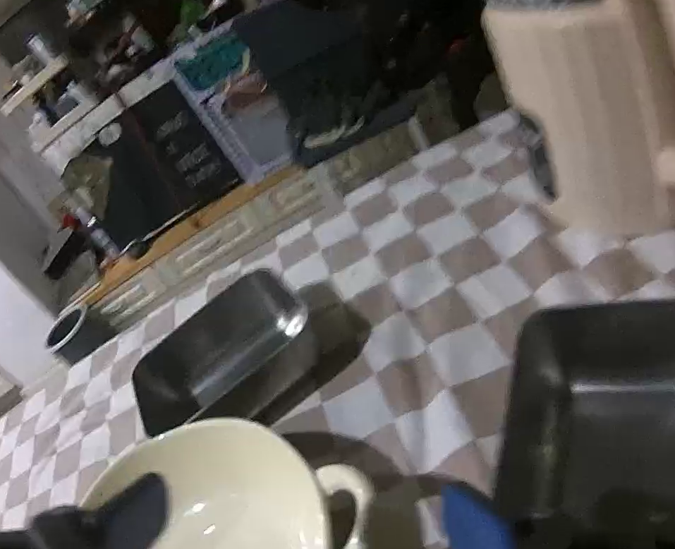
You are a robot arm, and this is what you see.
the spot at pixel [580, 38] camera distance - 0.243 m.
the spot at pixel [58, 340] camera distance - 1.992 m.
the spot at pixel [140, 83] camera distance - 1.761 m.
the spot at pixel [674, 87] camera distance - 0.236 m.
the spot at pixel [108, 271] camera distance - 2.118 m.
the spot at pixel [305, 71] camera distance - 1.700 m.
